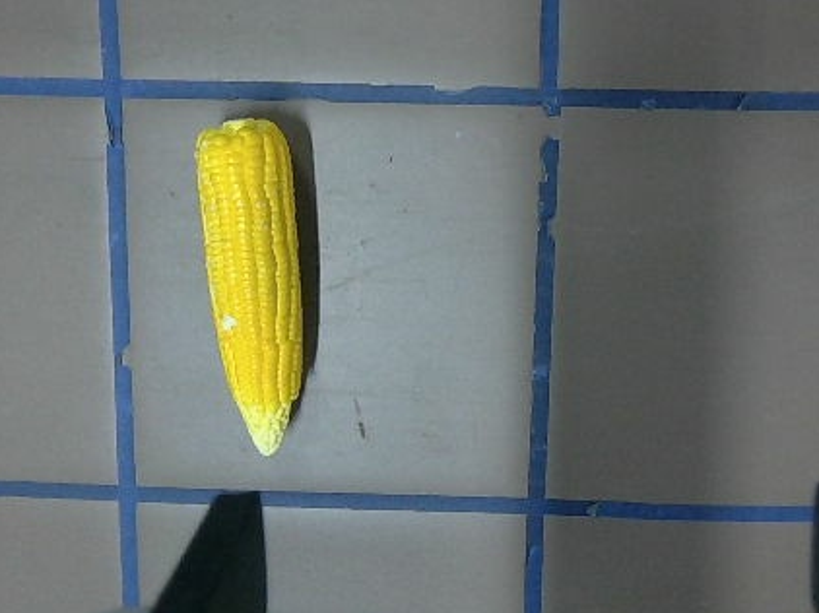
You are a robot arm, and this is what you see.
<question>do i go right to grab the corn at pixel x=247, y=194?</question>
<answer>no</answer>
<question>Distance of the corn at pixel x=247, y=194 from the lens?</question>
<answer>roughly 459 mm</answer>
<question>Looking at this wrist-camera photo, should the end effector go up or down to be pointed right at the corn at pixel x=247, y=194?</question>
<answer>up</answer>
